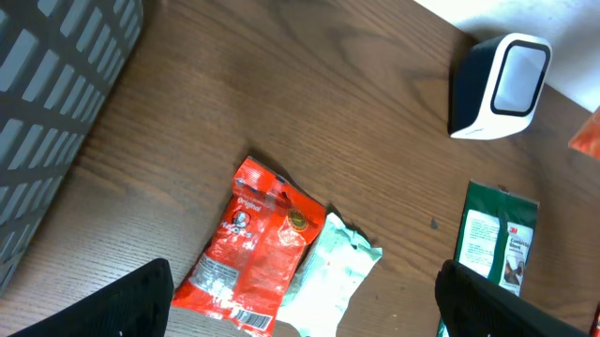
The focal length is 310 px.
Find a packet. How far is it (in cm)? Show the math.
Position in the image: (234, 286)
Opposite edges: (216, 233), (294, 272)
Apparent size = √((294 - 216)² + (272 - 233)²) = 87 px
Real size ≈ 9.0 cm
Distance = focal length × real size / apparent size = 310 × 9.0 / 87 = 32.1 cm
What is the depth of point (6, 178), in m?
0.155
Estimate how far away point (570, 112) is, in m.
0.500
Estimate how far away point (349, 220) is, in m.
0.374
